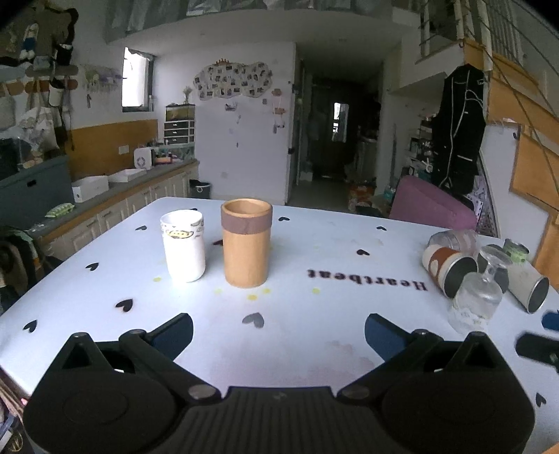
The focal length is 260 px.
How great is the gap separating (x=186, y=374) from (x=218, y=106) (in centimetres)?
312.8

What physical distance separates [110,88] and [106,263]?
2.487 metres

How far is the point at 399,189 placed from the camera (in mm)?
1453

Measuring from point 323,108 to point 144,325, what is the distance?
467.9 cm

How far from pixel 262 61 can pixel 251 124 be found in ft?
2.539

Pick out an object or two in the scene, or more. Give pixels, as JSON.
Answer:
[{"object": "glass", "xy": [477, 297]}]

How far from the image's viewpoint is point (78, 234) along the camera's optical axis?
1.287 m

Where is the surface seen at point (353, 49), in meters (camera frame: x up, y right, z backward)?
(2.258, 0.819, -2.110)

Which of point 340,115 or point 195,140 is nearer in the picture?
point 195,140

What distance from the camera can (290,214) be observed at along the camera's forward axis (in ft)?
2.230

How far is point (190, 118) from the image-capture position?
260.3 cm

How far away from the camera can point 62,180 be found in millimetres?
1225

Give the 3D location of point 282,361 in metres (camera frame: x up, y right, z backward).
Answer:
(-0.118, 0.004, -0.274)

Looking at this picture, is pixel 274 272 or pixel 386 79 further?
pixel 386 79

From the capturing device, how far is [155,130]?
267.5 centimetres

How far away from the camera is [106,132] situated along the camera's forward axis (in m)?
1.899

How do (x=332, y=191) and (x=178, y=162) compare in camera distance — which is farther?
(x=332, y=191)

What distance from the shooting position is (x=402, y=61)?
1.641 m
